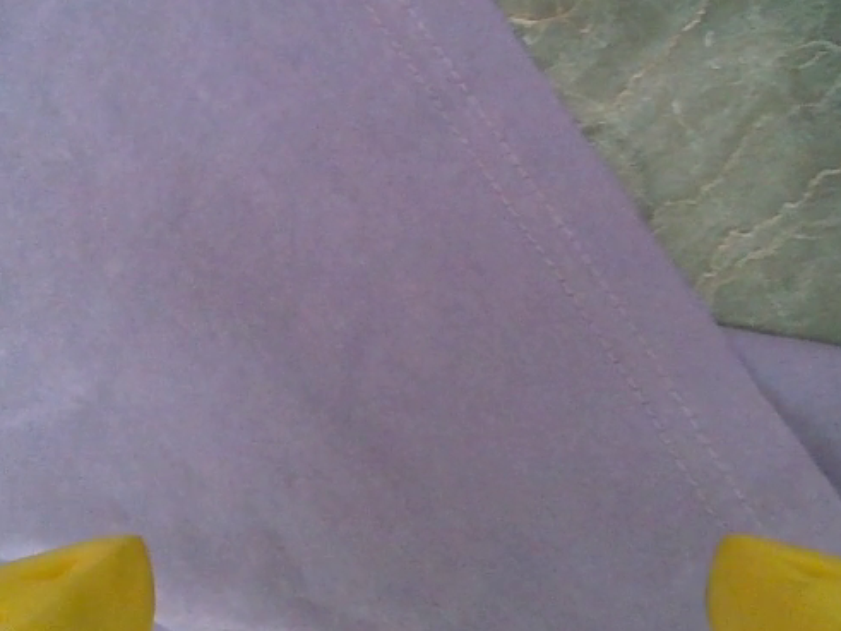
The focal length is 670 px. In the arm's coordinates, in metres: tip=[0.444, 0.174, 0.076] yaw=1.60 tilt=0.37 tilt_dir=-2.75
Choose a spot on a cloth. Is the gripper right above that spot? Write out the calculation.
Cloth: at (268, 280)
Spot straight below the gripper: (463, 449)
Offset right in the picture ~ -0.043 m
Offset up in the picture ~ 0.037 m
Picture right, in the arm's axes = (cos(yaw), sin(yaw)) = (cos(1.60), sin(1.60)) = (-0.029, 1.000)
Picture up, in the arm's axes = (-sin(yaw), cos(yaw)) = (-1.000, -0.029)
Move = offset right * picture right + offset up * picture up = -0.043 * (-0.029, 1.000) + 0.037 * (-1.000, -0.029) = (-0.036, -0.044) m
Goal = tip + move = (0.444, 0.174) + (-0.036, -0.044) = (0.408, 0.130) m
Length of the move = sqrt((-0.036)**2 + (-0.044)**2) = 0.057 m
Lined up (within 0.02 m)? 0.057 >= 0.02, so no
